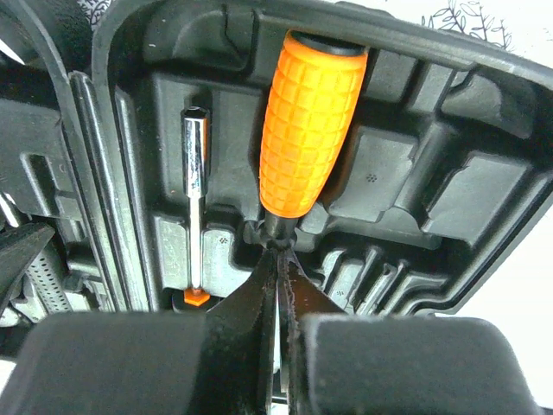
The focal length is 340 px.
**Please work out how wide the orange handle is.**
About 2.6 cm

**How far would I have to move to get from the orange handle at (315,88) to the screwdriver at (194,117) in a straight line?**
About 4.2 cm

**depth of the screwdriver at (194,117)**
About 11.1 cm

